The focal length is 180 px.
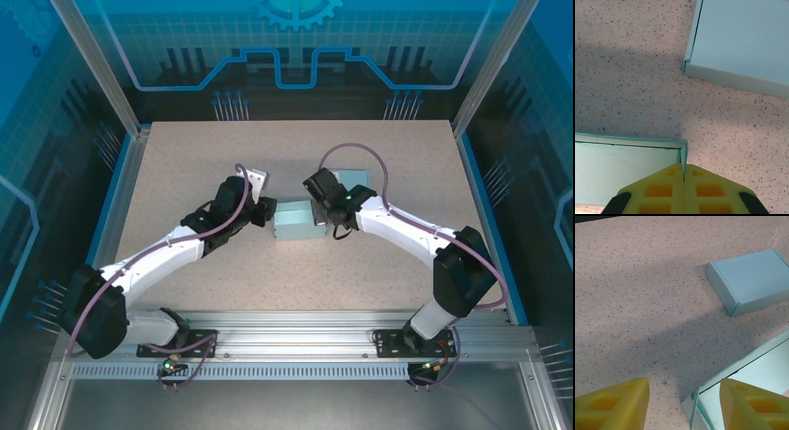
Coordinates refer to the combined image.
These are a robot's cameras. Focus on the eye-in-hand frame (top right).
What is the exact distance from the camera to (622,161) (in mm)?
108

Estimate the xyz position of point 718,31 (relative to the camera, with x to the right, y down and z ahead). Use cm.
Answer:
(4.1, -8.4, 19.4)

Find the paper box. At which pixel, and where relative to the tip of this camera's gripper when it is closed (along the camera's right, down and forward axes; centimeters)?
[605,171], offset (-4.9, 0.5, 1.6)

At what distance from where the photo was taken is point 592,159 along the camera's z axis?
10.8cm

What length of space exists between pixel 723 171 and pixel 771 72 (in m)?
0.13

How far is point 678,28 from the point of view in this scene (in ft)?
0.78

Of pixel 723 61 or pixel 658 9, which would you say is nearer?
pixel 723 61

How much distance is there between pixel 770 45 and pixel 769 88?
0.157 ft

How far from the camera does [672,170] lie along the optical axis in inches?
3.24

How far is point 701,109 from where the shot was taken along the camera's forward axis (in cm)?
22.2

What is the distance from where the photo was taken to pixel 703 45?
0.19m

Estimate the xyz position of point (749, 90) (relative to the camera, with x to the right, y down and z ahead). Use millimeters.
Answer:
(87, -21, 226)

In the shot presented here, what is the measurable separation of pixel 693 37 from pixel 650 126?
0.12m

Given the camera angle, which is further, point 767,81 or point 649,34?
point 649,34

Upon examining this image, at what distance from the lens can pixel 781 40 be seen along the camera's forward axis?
0.642 ft

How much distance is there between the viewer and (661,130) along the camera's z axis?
216mm

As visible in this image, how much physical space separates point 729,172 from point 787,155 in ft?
0.26

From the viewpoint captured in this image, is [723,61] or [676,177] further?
[723,61]
